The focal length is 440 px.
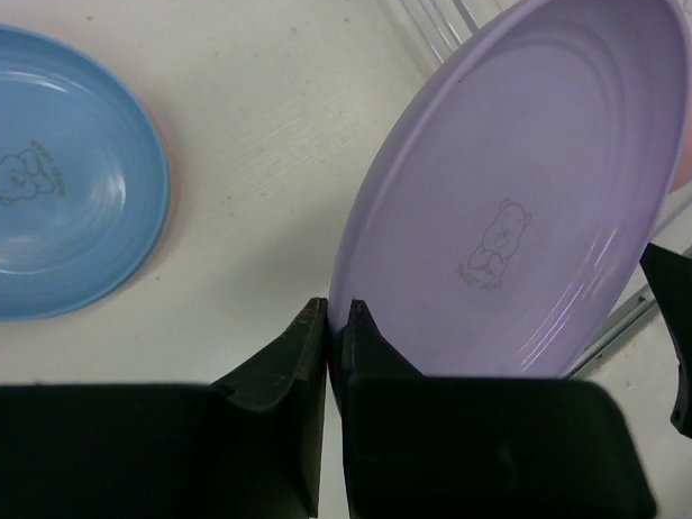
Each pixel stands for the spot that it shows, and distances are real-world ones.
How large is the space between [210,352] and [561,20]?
0.36 meters

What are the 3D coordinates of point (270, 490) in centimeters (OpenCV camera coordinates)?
(-1.1, 3.3, 6.3)

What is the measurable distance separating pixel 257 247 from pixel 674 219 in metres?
0.49

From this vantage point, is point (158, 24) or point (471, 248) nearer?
point (471, 248)

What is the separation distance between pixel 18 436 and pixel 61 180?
37.1 cm

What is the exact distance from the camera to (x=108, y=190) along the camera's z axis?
34.7 centimetres

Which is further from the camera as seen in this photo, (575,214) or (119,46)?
(119,46)

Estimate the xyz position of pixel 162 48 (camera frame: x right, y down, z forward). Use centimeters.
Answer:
(-15.5, -17.7, 36.9)

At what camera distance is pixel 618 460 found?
30 mm

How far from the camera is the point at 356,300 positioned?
5.51 inches

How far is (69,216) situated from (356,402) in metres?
0.37

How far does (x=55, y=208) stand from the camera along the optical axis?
337 mm

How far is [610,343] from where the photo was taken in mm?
507

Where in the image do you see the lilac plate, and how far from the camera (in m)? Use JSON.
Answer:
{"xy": [519, 188], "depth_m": 0.184}

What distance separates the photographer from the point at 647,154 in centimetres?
20.2

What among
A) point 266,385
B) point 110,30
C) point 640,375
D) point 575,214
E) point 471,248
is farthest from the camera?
point 640,375

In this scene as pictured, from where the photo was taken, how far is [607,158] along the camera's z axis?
0.20m

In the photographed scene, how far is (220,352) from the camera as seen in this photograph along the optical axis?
39.9 centimetres
